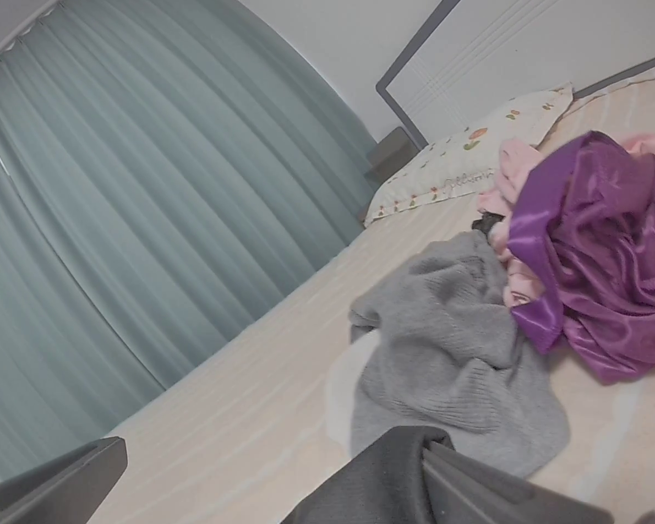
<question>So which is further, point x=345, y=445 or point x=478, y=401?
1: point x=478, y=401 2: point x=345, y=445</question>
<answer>2</answer>
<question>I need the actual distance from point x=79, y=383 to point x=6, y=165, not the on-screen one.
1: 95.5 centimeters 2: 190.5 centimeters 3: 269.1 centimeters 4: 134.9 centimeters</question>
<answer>4</answer>
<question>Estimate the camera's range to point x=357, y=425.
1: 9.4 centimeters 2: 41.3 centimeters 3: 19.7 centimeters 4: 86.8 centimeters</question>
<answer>3</answer>
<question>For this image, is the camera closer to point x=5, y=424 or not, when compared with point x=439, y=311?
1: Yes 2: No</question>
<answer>2</answer>
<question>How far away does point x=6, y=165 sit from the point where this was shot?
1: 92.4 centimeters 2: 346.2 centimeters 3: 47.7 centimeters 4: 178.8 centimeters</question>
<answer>1</answer>
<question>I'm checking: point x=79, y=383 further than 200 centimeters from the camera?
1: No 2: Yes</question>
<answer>1</answer>
